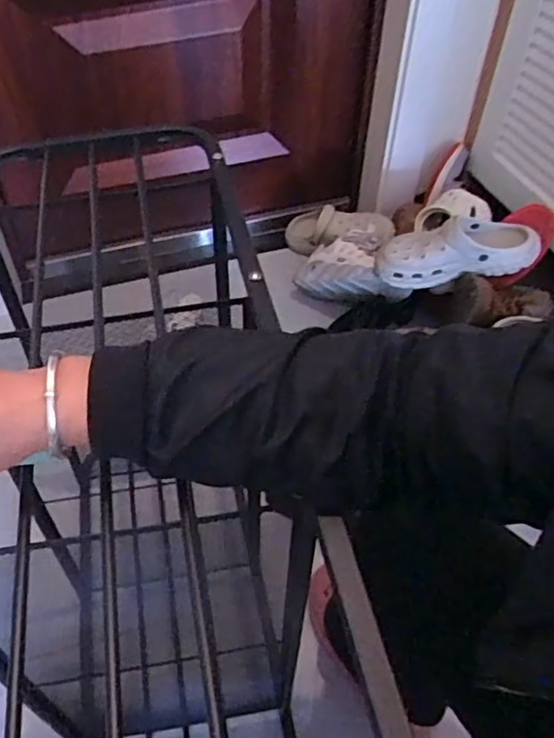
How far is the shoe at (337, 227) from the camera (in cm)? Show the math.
Opposite edges: (284, 237), (392, 221)
True size across the line of sight ≈ 24.1 cm
Apparent size = √((392 − 284)² + (237 − 221)²) = 109 px
Focal length ≈ 610 px
Depth = focal length × true size ÷ apparent size = 610 × 24.1 ÷ 109 = 134.9 cm
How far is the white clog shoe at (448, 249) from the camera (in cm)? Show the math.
Opposite edges: (374, 264), (539, 236)
True size across the line of sight ≈ 29.7 cm
Apparent size = √((539 − 374)² + (264 − 236)²) = 167 px
Depth = focal length × true size ÷ apparent size = 610 × 29.7 ÷ 167 = 108.5 cm
